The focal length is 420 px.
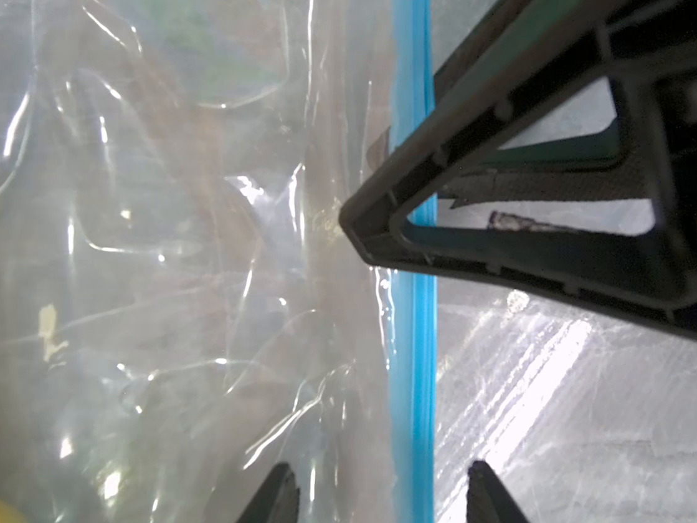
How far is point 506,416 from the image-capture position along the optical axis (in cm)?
14.7

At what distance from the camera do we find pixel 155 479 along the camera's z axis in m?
0.137

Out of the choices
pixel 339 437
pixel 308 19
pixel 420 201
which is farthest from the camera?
pixel 308 19

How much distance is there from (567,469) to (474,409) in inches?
1.55

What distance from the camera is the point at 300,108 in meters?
0.158

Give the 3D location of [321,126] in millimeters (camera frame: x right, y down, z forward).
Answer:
(-9, -47, 157)

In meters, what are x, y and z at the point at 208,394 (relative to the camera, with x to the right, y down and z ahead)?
(-0.044, 0.040, 0.142)

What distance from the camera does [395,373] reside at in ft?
0.480

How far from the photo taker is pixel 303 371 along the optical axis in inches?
5.69

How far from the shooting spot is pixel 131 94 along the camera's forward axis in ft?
0.506

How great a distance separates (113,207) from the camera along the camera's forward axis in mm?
148

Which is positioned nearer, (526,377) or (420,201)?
(420,201)

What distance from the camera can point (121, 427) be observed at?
5.46 inches

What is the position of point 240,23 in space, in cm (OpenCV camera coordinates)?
(-4.0, -8.5, 16.1)

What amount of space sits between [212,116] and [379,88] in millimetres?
63

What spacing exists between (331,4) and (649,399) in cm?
18.9

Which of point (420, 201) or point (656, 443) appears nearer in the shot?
point (420, 201)

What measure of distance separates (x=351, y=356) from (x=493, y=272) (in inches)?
2.75

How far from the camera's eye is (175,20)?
160 mm

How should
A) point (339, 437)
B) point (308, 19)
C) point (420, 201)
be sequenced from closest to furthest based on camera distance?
1. point (420, 201)
2. point (339, 437)
3. point (308, 19)

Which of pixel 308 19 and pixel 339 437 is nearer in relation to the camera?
pixel 339 437

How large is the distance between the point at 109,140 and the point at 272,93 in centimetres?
5.8

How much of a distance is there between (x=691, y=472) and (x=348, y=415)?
0.429 ft
